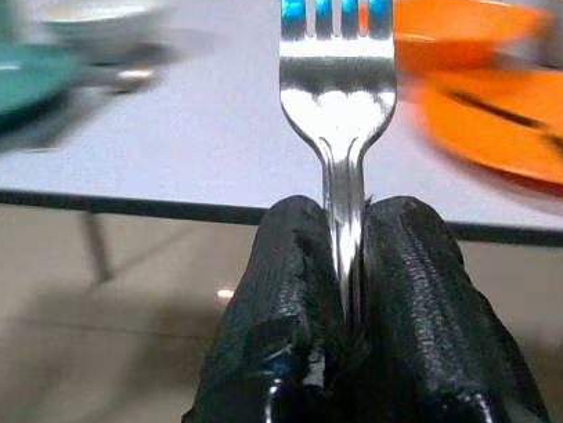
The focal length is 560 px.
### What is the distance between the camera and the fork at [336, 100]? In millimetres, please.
115

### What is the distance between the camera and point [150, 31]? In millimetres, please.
629

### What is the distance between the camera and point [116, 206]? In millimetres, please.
418

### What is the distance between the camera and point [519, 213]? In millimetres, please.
369

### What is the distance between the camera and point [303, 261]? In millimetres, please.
76

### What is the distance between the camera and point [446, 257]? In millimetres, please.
75

